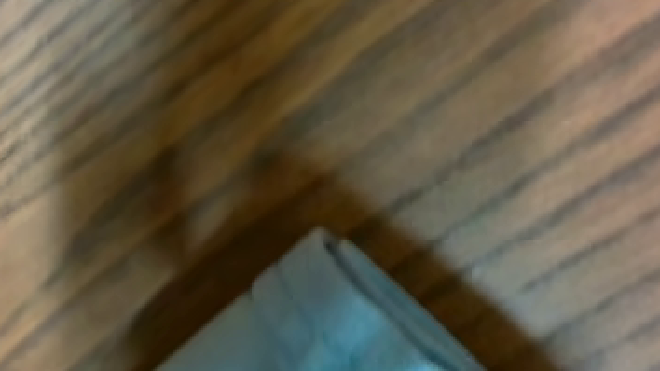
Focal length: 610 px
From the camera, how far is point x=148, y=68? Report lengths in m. Roughly 0.096 meters.
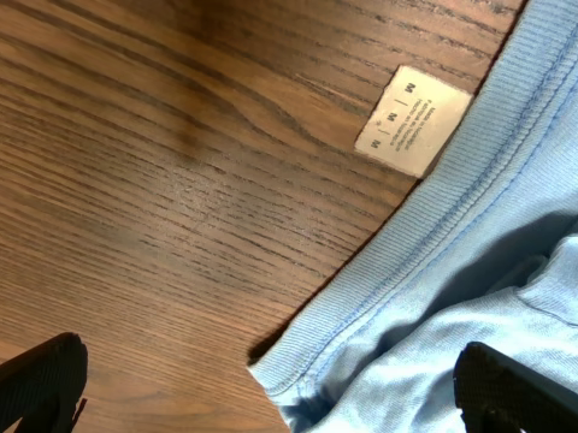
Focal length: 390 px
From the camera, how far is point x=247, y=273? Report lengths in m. Roughly 0.144 meters.
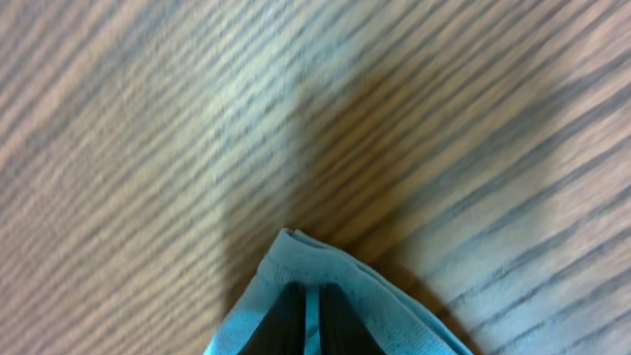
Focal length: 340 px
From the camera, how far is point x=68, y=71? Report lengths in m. Roughly 0.095 meters.
